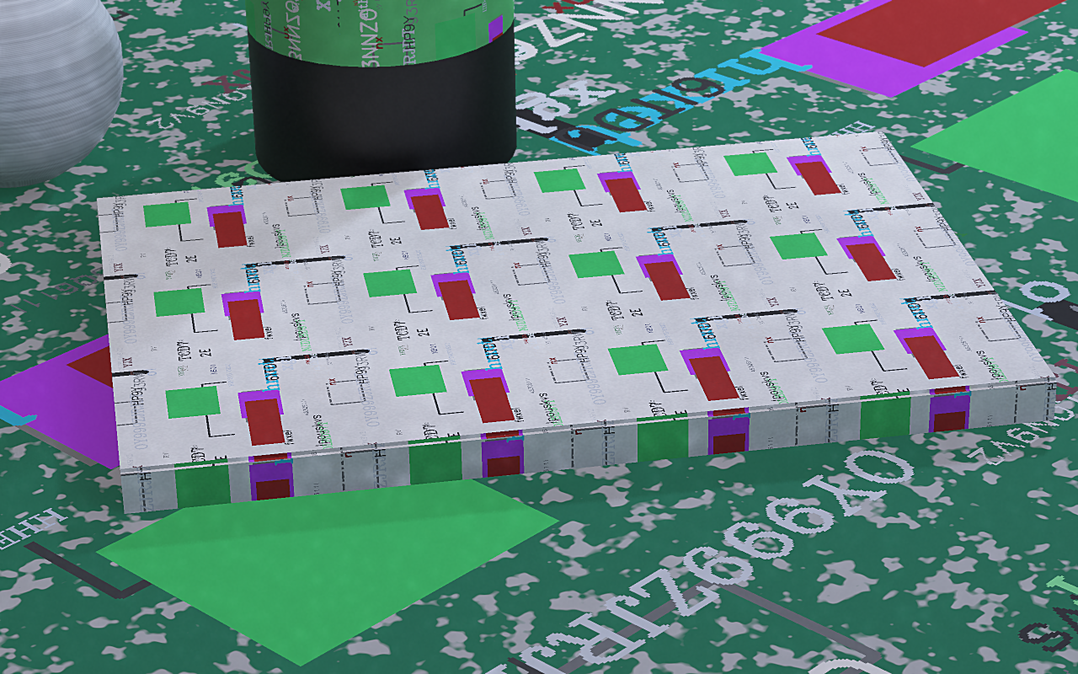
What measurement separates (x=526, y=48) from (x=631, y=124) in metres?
0.069

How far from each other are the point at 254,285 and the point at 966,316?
0.179 metres

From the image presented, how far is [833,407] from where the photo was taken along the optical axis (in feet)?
2.213

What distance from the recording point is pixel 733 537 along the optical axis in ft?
2.105

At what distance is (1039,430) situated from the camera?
2.238 ft

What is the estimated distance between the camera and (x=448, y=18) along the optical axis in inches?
30.96

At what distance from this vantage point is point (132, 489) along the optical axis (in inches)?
25.69

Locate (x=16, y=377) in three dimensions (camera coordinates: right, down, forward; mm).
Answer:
(-130, 10, 715)

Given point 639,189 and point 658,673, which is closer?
point 658,673

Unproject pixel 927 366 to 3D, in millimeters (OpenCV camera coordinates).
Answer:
(93, 7, 688)

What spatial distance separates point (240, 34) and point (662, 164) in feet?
0.608

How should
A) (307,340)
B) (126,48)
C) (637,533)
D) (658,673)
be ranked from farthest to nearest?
1. (126,48)
2. (307,340)
3. (637,533)
4. (658,673)

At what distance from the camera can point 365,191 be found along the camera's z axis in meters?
0.783

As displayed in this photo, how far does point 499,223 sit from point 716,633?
188mm

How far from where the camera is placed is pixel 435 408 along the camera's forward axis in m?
0.674

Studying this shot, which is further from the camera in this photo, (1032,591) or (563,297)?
(563,297)

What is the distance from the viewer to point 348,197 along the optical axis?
78.0 cm

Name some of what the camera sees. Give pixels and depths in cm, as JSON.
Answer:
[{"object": "book", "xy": [544, 320], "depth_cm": 71.3}]
